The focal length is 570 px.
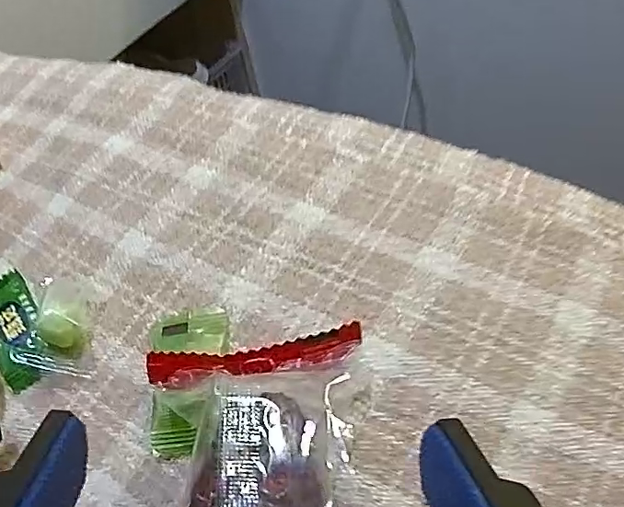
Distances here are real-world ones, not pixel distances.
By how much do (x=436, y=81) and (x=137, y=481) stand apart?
0.612m

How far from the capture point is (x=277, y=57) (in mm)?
770

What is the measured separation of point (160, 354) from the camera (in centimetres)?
14.1

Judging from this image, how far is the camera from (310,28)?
2.292 feet

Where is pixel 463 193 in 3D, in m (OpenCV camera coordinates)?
(0.054, -0.021, 0.197)

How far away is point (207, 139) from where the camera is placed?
23.3 cm

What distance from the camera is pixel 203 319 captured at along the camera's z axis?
0.579 ft

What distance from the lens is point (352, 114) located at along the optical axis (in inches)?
30.44

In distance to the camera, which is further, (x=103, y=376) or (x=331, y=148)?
(x=331, y=148)

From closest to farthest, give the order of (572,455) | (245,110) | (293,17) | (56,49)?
1. (572,455)
2. (245,110)
3. (56,49)
4. (293,17)

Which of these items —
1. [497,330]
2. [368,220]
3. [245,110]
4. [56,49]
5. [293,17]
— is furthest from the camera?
[293,17]

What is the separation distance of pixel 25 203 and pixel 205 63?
0.566m

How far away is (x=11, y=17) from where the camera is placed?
424 mm

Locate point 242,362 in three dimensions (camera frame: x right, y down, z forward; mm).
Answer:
(-17, 27, 135)

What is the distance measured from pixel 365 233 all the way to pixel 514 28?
1.532 feet

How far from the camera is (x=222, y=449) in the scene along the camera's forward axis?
0.118m

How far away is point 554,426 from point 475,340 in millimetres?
36

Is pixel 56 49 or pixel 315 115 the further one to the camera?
pixel 56 49

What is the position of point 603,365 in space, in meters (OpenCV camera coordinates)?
(0.088, 0.032, 0.151)

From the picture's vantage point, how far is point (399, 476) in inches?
5.56

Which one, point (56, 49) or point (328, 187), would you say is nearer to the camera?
point (328, 187)

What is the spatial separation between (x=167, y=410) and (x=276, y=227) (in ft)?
0.246

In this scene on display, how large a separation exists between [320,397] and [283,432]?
0.016 m
